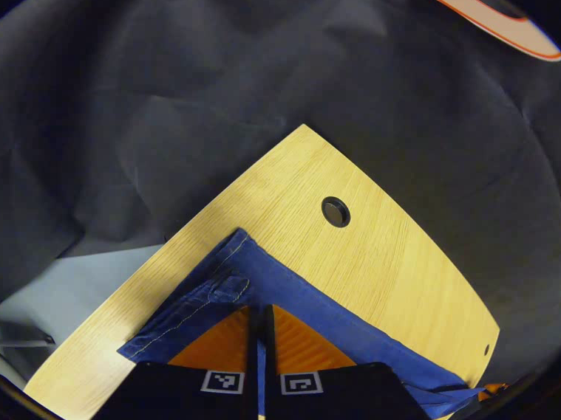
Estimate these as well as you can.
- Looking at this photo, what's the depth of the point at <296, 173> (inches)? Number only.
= 16.9
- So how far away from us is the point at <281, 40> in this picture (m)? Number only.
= 0.319
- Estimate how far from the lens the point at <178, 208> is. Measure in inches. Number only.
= 28.9
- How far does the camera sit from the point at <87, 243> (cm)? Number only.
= 72.8
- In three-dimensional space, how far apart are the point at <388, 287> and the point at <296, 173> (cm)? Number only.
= 30.3
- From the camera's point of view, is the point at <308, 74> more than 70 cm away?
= no
